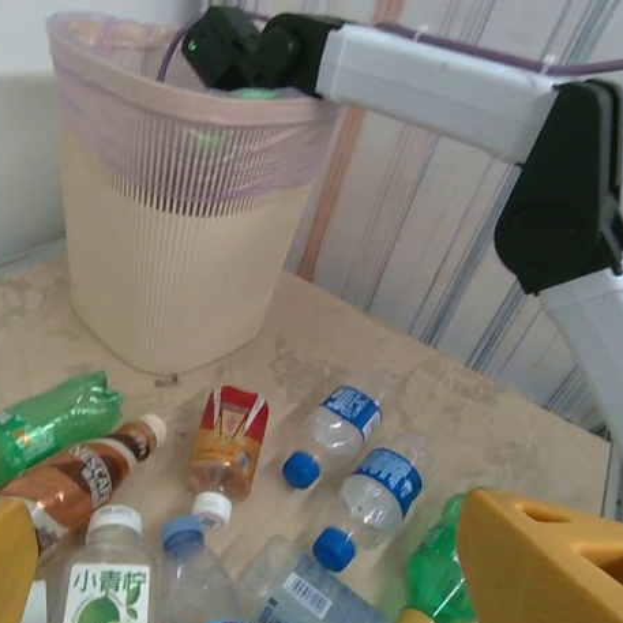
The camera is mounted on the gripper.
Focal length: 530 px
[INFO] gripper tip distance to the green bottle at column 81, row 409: 384 mm
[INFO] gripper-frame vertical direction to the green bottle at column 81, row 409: down
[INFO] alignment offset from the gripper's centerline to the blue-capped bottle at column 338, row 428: 92 mm right, then 235 mm down
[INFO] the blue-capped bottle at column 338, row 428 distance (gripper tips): 421 mm
